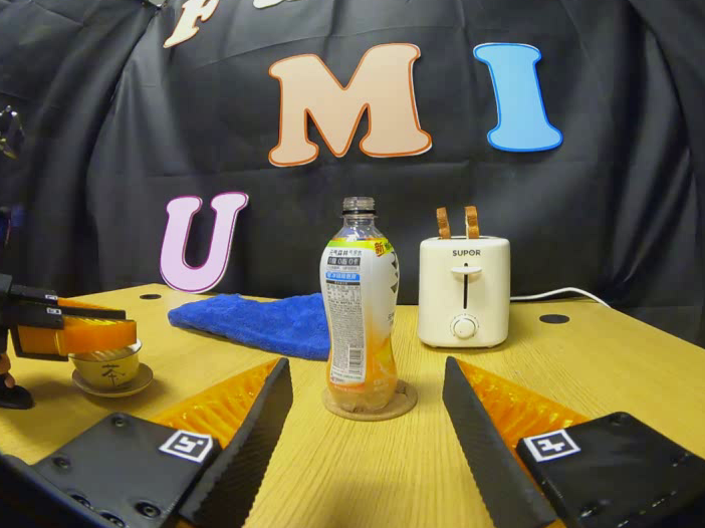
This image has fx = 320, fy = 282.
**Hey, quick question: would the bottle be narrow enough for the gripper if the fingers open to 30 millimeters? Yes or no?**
No.

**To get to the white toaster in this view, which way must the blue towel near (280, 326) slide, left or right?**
Right.

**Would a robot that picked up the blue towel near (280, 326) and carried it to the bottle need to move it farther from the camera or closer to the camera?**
Closer.

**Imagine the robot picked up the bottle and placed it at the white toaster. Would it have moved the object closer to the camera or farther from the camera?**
Farther.

